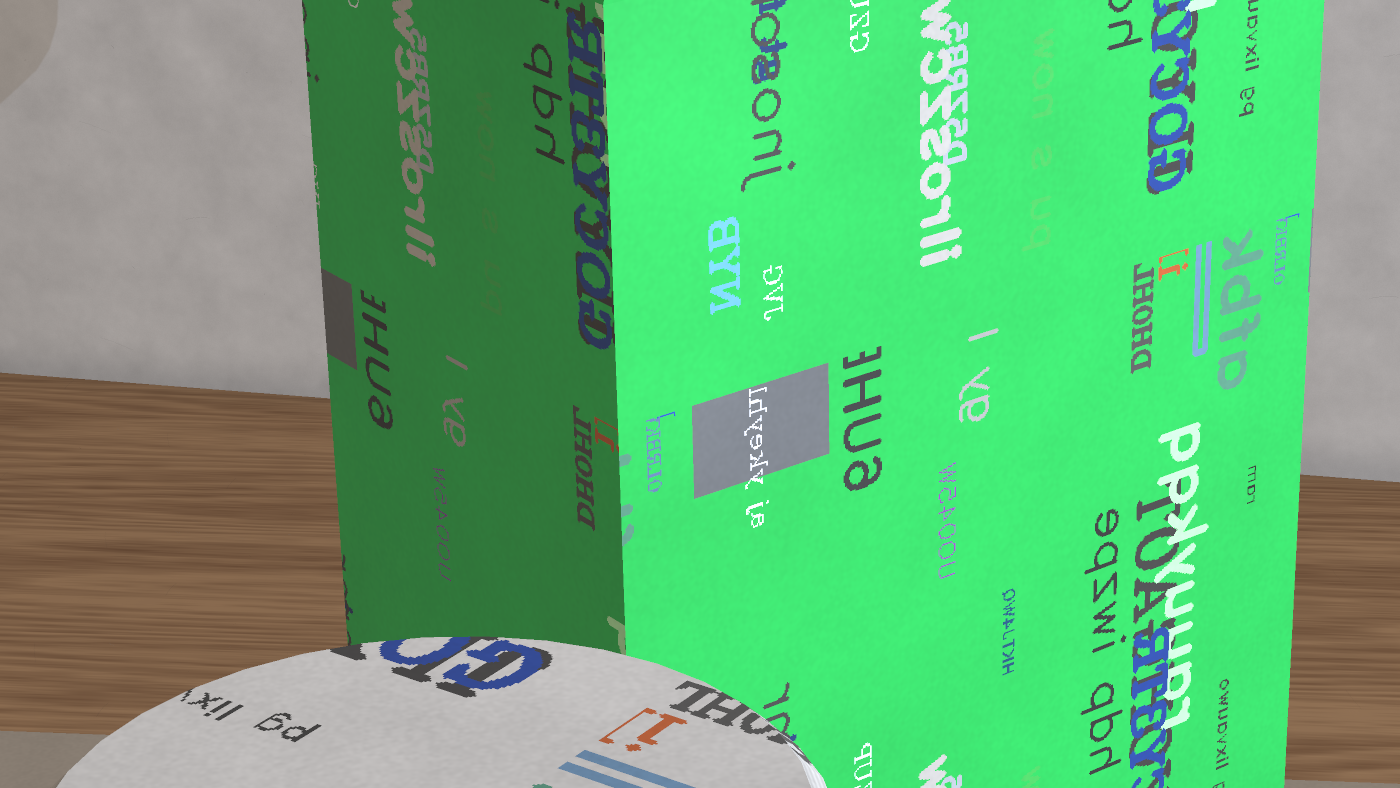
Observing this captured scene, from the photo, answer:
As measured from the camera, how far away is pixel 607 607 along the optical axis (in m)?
0.379

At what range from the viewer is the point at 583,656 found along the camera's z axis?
0.324 meters

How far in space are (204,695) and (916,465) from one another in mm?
107

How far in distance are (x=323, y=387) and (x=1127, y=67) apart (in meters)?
2.595

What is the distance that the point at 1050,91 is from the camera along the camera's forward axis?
391 mm

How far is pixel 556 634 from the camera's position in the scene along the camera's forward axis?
0.390m

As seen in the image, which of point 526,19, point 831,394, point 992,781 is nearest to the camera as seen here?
point 526,19

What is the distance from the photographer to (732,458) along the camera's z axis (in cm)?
37.9

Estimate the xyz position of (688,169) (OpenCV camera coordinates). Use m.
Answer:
(-0.001, -0.024, 0.363)

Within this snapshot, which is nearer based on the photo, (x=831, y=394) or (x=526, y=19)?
(x=526, y=19)

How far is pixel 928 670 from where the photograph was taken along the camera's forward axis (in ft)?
1.340

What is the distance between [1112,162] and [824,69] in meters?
0.047

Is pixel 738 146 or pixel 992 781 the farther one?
pixel 992 781

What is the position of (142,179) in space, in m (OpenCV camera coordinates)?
(-0.473, -0.182, 2.927)

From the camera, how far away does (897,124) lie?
37.8 cm

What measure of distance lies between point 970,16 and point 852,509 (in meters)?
0.058

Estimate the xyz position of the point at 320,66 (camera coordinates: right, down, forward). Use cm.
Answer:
(-4.4, -3.8, 40.1)

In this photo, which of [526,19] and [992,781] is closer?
[526,19]

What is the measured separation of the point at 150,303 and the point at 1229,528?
2598 millimetres

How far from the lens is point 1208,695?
441 mm

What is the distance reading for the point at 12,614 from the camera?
2.604m

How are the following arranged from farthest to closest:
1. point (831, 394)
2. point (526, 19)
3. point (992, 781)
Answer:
point (992, 781)
point (831, 394)
point (526, 19)
